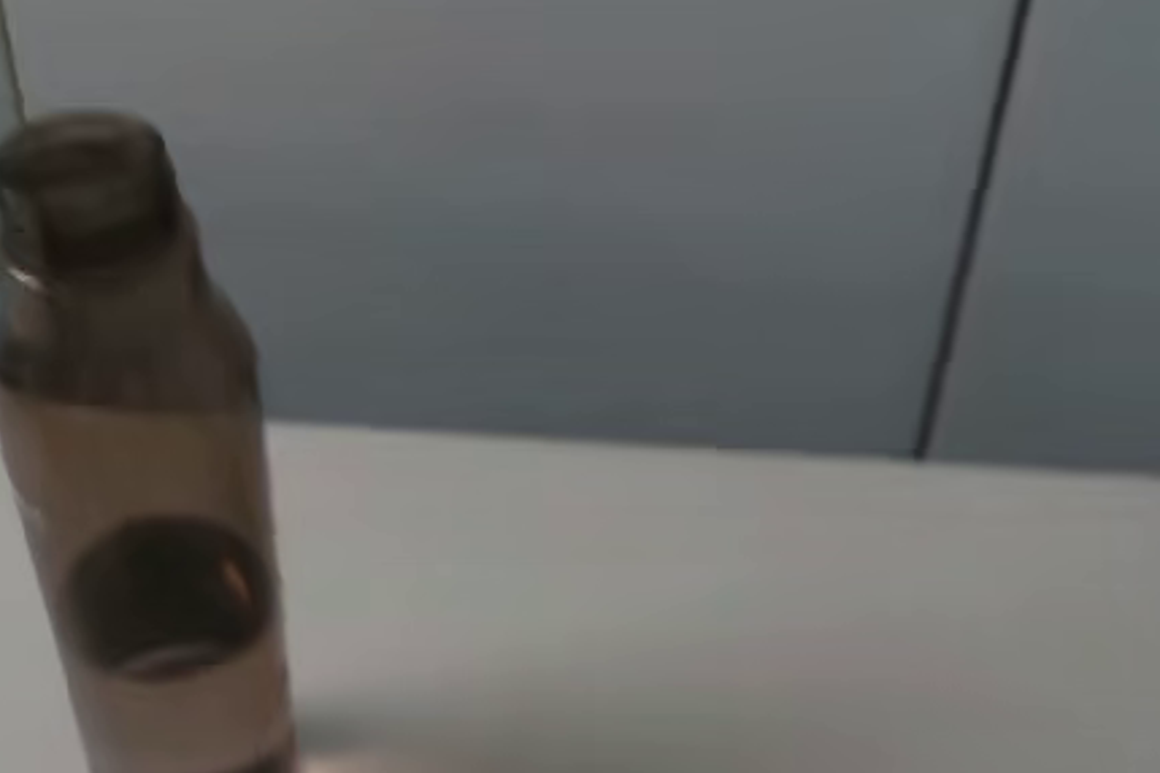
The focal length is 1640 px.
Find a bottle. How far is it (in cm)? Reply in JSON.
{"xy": [120, 368], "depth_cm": 36.5}
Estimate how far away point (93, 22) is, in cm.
62.9
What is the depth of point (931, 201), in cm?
65.7
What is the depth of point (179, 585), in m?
0.402
